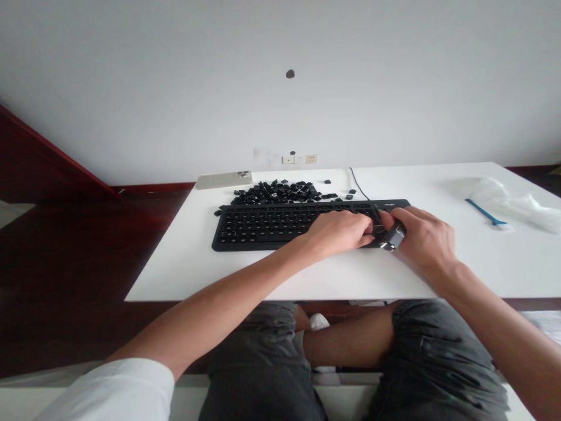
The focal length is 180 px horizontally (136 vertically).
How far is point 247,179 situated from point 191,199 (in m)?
0.171

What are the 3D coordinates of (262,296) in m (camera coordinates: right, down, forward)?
(-0.025, 0.157, 0.251)

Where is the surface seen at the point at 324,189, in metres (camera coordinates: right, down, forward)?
(0.117, -0.075, 0.481)

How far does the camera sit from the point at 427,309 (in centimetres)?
40.5

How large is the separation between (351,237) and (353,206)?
0.165 m

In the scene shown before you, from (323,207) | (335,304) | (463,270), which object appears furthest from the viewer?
(335,304)

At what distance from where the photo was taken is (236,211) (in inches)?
16.51

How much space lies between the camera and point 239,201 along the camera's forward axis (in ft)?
1.520

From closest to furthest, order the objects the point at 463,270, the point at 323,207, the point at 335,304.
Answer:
the point at 463,270 < the point at 323,207 < the point at 335,304

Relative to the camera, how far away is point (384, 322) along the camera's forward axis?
43.7 cm

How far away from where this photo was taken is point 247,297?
0.783ft

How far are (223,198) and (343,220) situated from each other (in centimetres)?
32.0

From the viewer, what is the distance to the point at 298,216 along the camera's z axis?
0.399 metres

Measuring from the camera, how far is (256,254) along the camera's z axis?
13.07 inches

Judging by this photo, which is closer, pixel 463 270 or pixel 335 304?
pixel 463 270

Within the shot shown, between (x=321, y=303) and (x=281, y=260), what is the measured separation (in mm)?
948

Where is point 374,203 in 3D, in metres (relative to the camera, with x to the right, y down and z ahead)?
(0.213, -0.020, 0.408)

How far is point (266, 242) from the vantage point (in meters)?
0.355

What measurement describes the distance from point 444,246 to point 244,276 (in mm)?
301

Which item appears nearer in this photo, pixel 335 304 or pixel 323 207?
pixel 323 207

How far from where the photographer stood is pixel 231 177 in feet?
1.788

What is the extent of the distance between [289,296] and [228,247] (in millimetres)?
158
